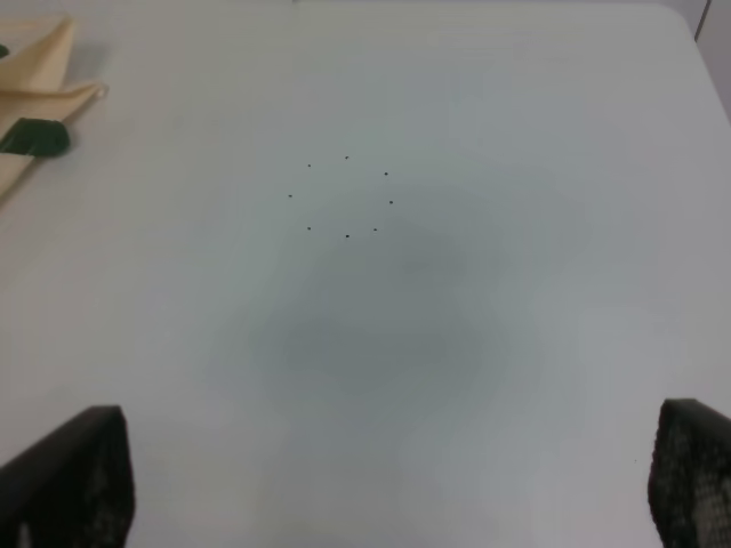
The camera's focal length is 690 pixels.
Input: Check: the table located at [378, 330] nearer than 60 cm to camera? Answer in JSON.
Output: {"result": true}
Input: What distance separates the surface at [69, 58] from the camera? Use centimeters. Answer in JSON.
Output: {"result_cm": 60.1}
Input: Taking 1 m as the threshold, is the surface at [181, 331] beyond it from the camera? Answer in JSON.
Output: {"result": false}
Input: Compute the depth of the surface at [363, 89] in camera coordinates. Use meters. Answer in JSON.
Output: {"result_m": 0.575}
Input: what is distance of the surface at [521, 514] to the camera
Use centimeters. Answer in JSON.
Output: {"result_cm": 34.4}
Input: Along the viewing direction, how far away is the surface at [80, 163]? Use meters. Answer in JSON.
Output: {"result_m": 0.512}
